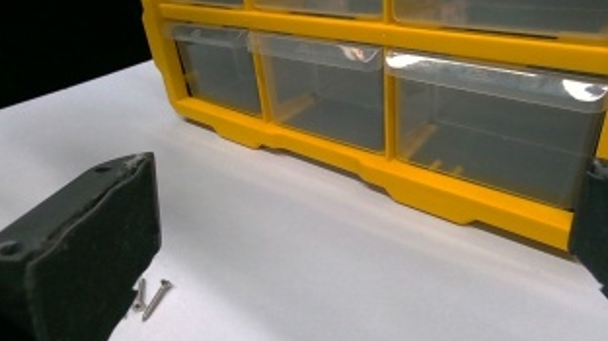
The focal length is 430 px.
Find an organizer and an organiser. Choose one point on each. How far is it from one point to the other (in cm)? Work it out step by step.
Organizer: pixel (423, 41), depth ~ 23.5 cm
Organiser: pixel (497, 123), depth ~ 23.9 cm
Difference in the image plane ~ 6.2 cm
Depth difference = 23.9 - 23.5 = 0.4 cm
Total distance = sqrt(difference in the image plane**2 + depth difference**2) = sqrt(6.2**2 + 0.4**2) = 6.2 cm
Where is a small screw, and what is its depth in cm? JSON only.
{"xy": [164, 283], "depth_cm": 24.8}
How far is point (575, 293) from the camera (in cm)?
21.2
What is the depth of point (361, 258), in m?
0.250
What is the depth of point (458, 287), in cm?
22.4
